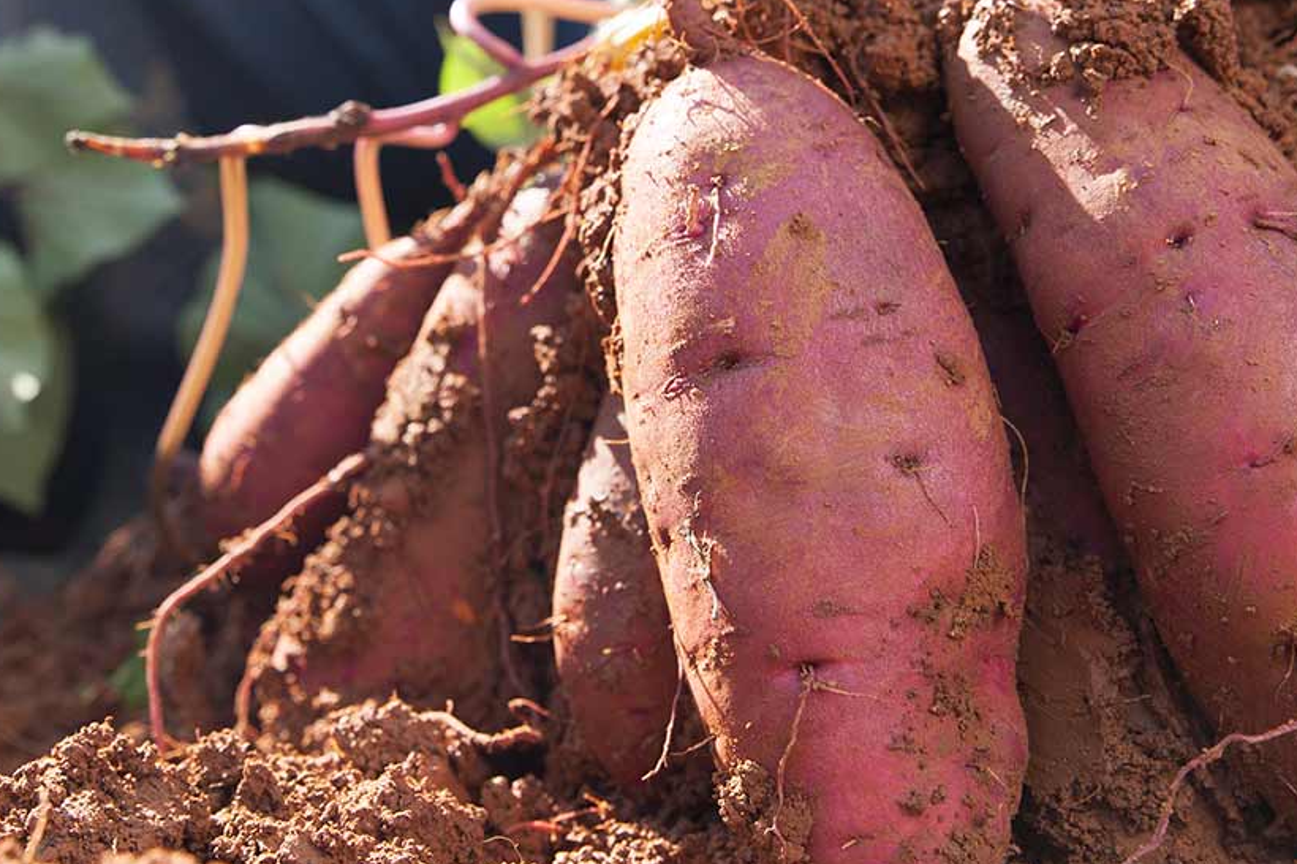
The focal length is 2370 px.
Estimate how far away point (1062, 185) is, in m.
0.472
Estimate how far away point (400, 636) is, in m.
0.523
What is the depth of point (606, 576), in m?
0.479
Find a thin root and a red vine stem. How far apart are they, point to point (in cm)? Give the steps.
Thin root: at (1210, 761), depth ≈ 45.1 cm
Red vine stem: at (347, 117), depth ≈ 52.9 cm
Offset in the image plane ≈ 21.3 cm
Depth offset = 52.9 − 45.1 = 7.8 cm
Total distance = √(offset in the image plane² + depth offset²) = √(21.3² + 7.8²) = 22.7 cm
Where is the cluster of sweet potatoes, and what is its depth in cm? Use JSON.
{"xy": [915, 467], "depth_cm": 44.3}
